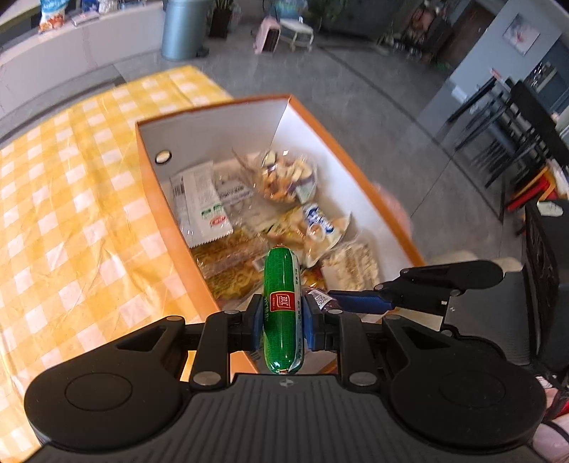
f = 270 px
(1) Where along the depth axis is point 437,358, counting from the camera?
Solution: 61 millimeters
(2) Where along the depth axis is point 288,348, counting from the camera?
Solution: 121 millimeters
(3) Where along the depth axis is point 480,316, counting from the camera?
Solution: 140 millimeters
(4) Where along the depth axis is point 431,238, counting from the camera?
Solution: 1089 millimeters
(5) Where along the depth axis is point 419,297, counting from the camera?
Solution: 196 millimeters
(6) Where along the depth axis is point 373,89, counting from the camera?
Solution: 1676 millimeters
